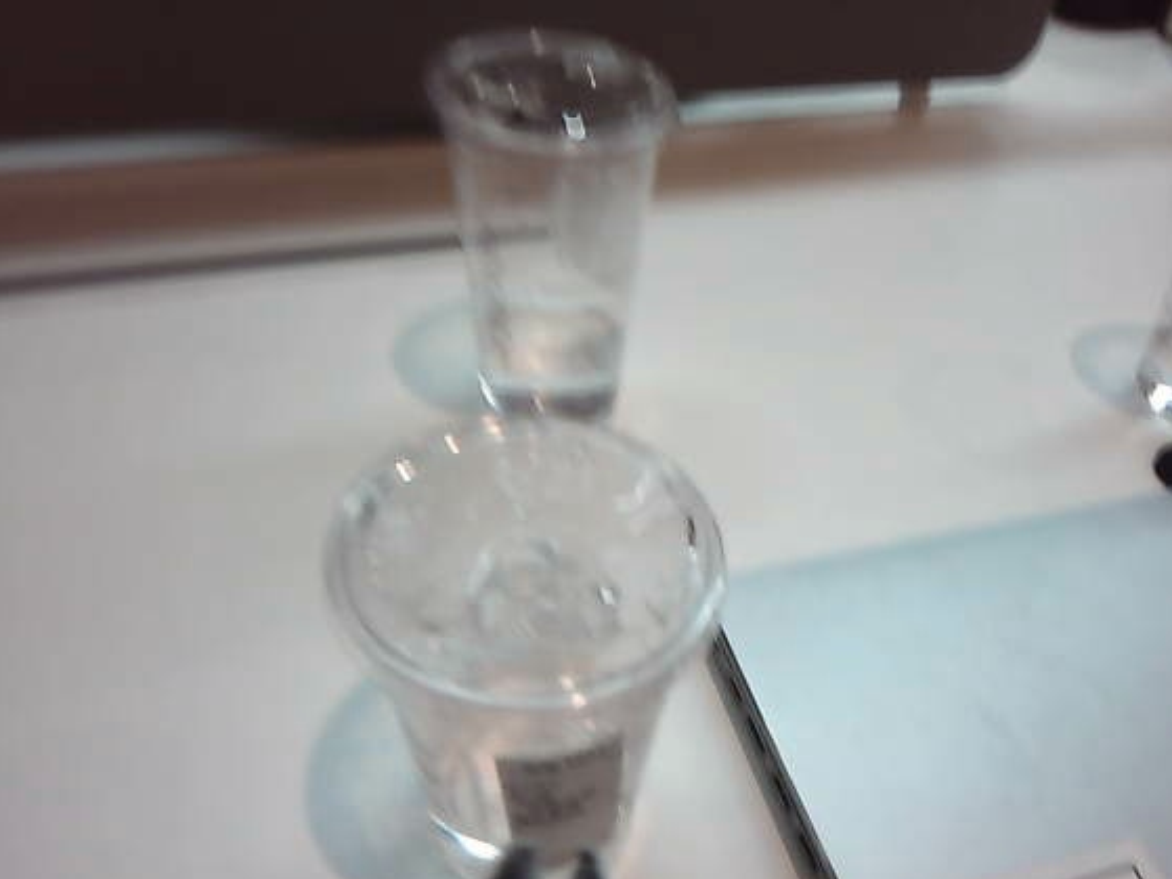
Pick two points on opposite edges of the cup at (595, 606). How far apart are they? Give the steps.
Actual size ≈ 8.4 cm
Edges: (392, 702), (721, 548)
Size in the image = √((721 - 392)² + (702 - 548)²) = 363 px
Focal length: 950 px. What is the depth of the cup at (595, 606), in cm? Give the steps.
Distance from the camera = focal length × actual size / size in the image = 950 × 8.4 / 363 = 22.0 cm
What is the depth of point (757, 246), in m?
0.592
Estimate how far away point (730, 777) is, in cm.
32.9
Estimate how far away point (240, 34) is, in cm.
55.3
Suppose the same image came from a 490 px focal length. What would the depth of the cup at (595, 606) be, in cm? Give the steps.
Distance from the camera = focal length × actual size / size in the image = 490 × 8.4 / 363 = 11.3 cm
